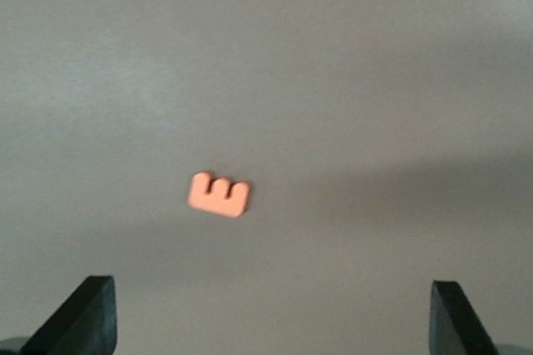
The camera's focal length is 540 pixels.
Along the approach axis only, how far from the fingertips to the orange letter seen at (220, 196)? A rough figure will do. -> Ignoring sideways offset, the orange letter seen at (220, 196) is ahead of the fingertips along the gripper's axis by 6 inches.
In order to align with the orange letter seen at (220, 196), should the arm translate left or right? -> To center on the orange letter seen at (220, 196), the arm must translate left.
